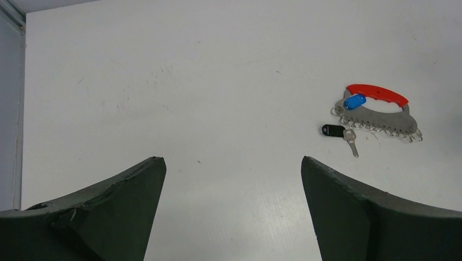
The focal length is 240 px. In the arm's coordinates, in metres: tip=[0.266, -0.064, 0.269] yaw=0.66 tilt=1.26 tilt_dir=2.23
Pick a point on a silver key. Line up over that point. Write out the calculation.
Silver key: pixel (348, 132)
Spot straight below the gripper: (230, 201)
Gap right in the picture ~ 0.206 m
Gap up in the picture ~ 0.115 m
Picture right, in the arm's axes = (cos(yaw), sin(yaw)) = (cos(0.66), sin(0.66)) = (0.790, 0.613)
Picture up, in the arm's axes = (-sin(yaw), cos(yaw)) = (-0.613, 0.790)
Move = gap right * picture right + gap up * picture up = 0.206 * (0.790, 0.613) + 0.115 * (-0.613, 0.790) = (0.092, 0.217) m
Goal = tip + move = (0.266, -0.064) + (0.092, 0.217) = (0.358, 0.153) m
Distance to move = sqrt(0.092**2 + 0.217**2) = 0.236 m
Lined up to begin with (within 0.02 m)? 0.236 >= 0.02, so no
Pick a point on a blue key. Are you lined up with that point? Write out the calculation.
Blue key: pixel (357, 100)
Spot straight below the gripper: (230, 201)
Gap right in the picture ~ 0.228 m
Gap up in the picture ~ 0.176 m
Picture right, in the arm's axes = (cos(yaw), sin(yaw)) = (cos(0.66), sin(0.66)) = (0.790, 0.613)
Picture up, in the arm's axes = (-sin(yaw), cos(yaw)) = (-0.613, 0.790)
Move = gap right * picture right + gap up * picture up = 0.228 * (0.790, 0.613) + 0.176 * (-0.613, 0.790) = (0.072, 0.279) m
Goal = tip + move = (0.266, -0.064) + (0.072, 0.279) = (0.338, 0.215) m
Distance to move = sqrt(0.072**2 + 0.279**2) = 0.288 m
Lined up (within 0.02 m)? 0.288 >= 0.02, so no
